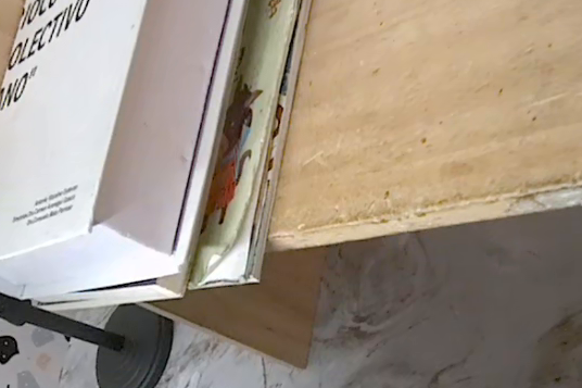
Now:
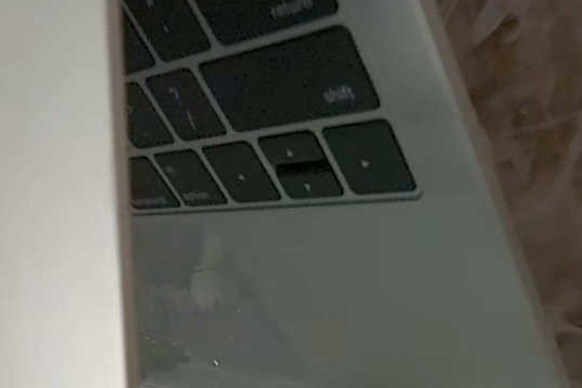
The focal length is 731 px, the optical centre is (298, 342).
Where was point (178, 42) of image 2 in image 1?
out of view
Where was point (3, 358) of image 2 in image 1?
out of view
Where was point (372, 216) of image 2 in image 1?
out of view
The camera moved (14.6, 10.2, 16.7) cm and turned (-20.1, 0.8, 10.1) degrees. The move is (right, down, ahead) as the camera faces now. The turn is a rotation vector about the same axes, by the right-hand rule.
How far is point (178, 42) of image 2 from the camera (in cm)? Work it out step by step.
Same point in image 1: out of view, so can't triangulate
Depth ≈ 15.4 cm
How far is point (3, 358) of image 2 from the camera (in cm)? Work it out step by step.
Same point in image 1: out of view, so can't triangulate
Depth ≈ 10.1 cm
